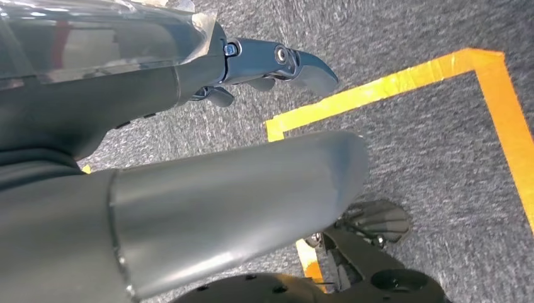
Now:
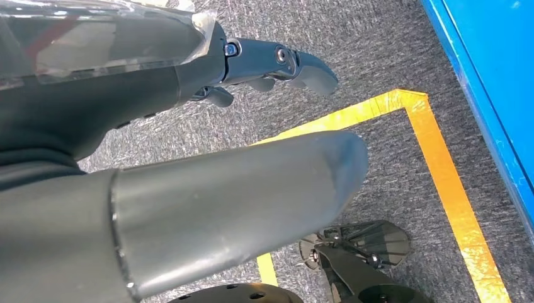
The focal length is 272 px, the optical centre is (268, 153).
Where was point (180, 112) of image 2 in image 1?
hidden
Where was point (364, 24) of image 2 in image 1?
out of view
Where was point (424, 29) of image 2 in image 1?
out of view
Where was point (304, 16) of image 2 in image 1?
out of view
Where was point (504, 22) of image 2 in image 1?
out of view
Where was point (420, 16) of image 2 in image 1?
out of view
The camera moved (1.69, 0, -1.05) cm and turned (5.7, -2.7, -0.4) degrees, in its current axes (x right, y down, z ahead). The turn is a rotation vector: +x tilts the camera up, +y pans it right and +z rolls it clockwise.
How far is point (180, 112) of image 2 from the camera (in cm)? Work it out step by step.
In image 1: hidden, so can't triangulate
Depth ~ 41.5 cm
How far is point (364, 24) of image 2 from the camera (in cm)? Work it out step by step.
In image 1: out of view, so can't triangulate
Depth ~ 30.7 cm
